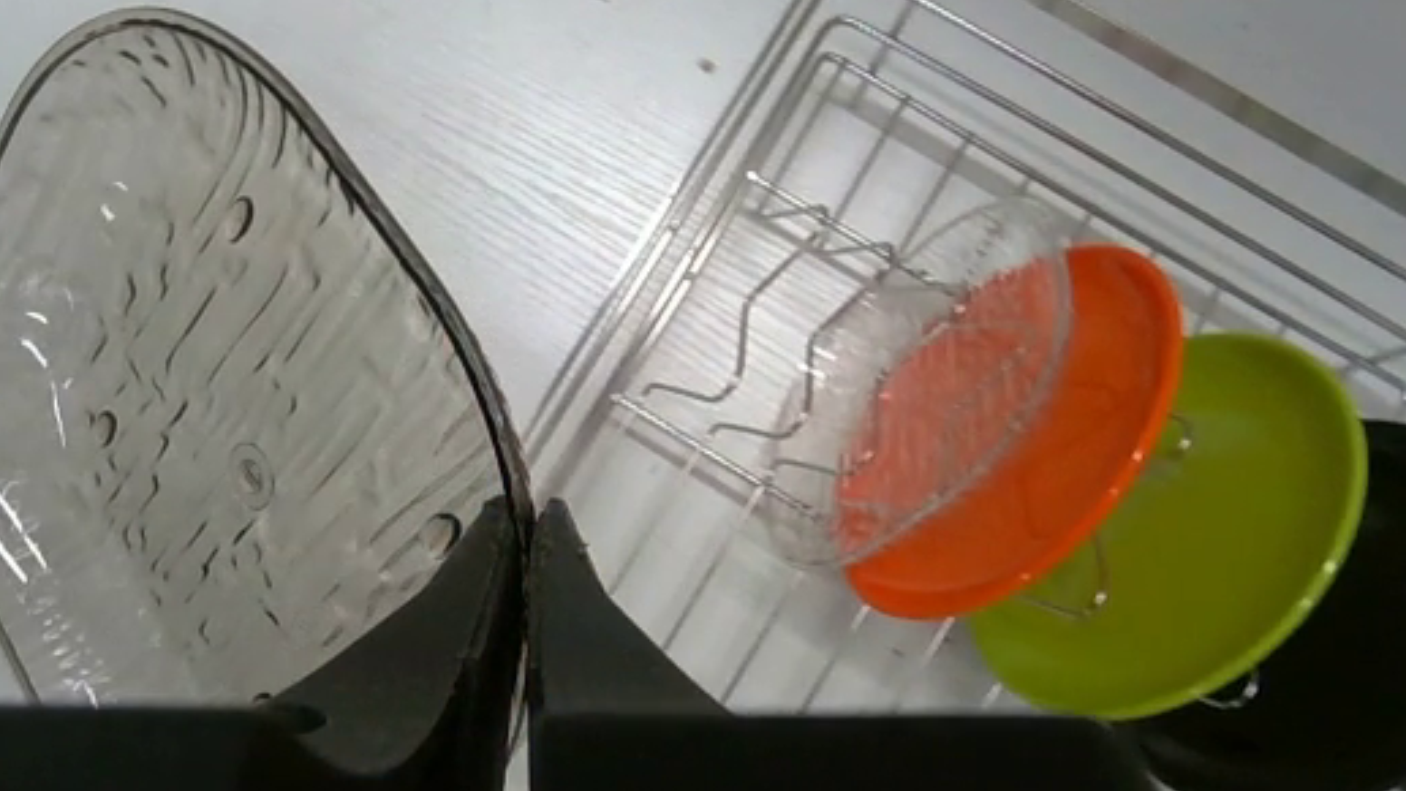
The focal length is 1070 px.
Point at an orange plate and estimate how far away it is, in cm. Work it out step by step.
Position in the image: (1064, 444)
Edge pixels: (857, 592), (1159, 272)
Apparent size = √((1159 - 857)² + (592 - 272)²) = 440 px
True size ≈ 14.6 cm
Distance = focal length × true size / apparent size = 1070 × 14.6 / 440 = 35.5 cm
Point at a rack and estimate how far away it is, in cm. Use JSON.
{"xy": [844, 63], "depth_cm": 46.6}
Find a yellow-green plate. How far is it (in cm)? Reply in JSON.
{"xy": [1197, 553], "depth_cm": 34.3}
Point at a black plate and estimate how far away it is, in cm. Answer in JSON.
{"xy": [1336, 689], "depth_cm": 33.5}
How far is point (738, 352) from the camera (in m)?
0.460
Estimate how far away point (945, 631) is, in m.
0.442
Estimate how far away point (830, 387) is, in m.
0.456
